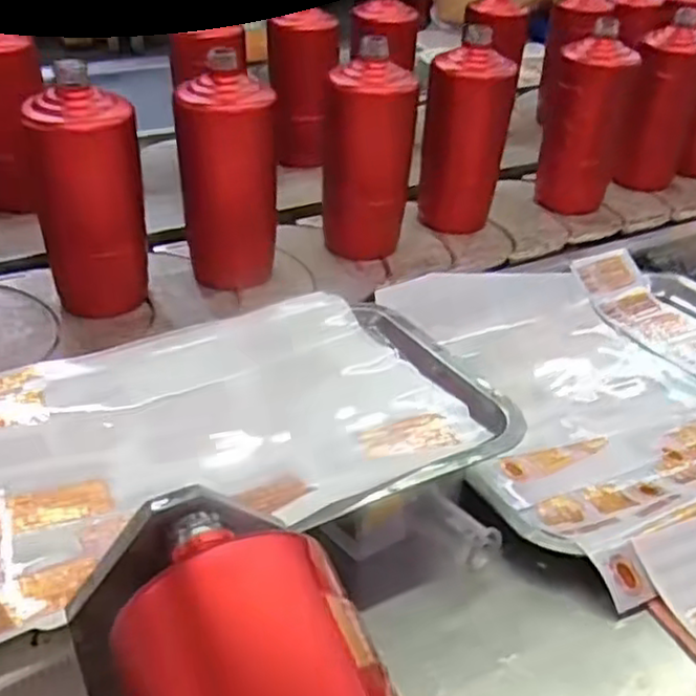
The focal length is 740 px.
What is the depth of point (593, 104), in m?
0.77
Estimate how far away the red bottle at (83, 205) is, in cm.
59.5
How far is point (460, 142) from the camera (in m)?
0.71
